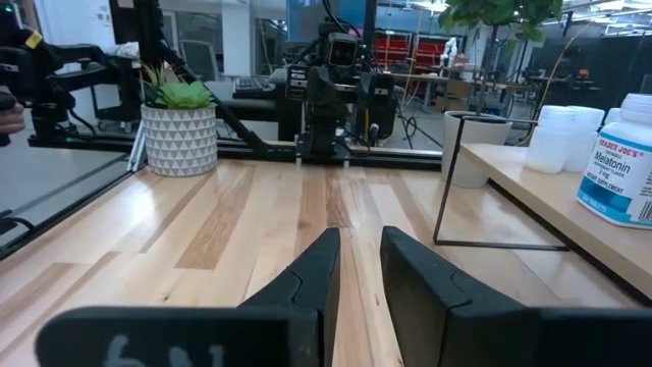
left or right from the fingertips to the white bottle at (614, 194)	right
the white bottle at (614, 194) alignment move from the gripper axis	right: 19.1 centimeters, then down: 3.1 centimeters
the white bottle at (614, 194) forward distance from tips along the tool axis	12.1 centimeters
